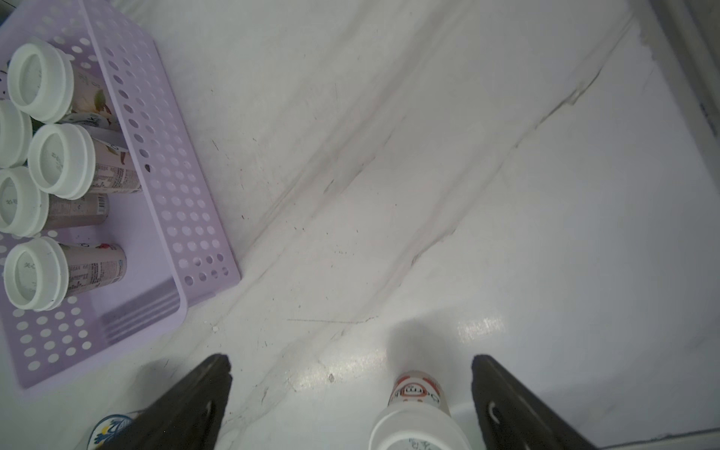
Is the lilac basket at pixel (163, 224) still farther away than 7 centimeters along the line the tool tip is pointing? Yep.
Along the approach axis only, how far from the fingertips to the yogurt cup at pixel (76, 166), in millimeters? That'd be 173 millimeters.
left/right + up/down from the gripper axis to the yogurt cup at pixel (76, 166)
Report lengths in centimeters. It's 26.4 centimeters to the left and 2.7 centimeters up.
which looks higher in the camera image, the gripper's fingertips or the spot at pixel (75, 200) The spot at pixel (75, 200) is higher in the camera image.
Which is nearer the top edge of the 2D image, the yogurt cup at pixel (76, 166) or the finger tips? The yogurt cup at pixel (76, 166) is closer to the top edge than the finger tips.
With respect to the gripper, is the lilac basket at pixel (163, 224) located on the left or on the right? Left!
